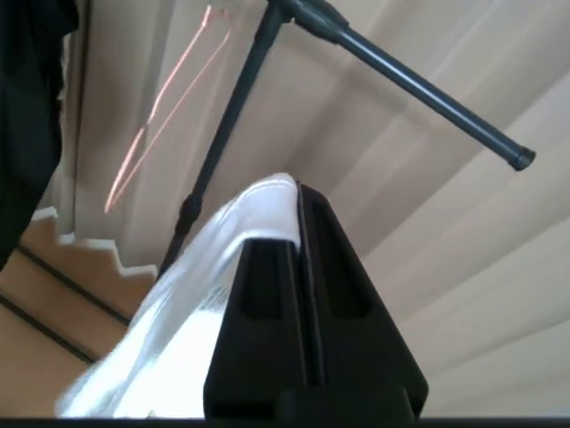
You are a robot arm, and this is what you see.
(1) What's the camera's distance to pixel (316, 75)? Roughly is fine. Spell it out.
Solution: Sixty-eight centimetres
(2) Find the depth of pixel (106, 98). Roughly is fine. Spell it out.
Solution: Eighty-nine centimetres
(3) Quick sanity check: pixel (533, 41) more than 100 centimetres out from the camera?
Solution: No
(4) i need the depth for pixel (280, 99)
Roughly is fine. Spell it out.
Solution: Seventy-three centimetres
(5) Please tell me whether pixel (187, 107) or pixel (122, 288) is farther from the camera.
Solution: Pixel (122, 288)
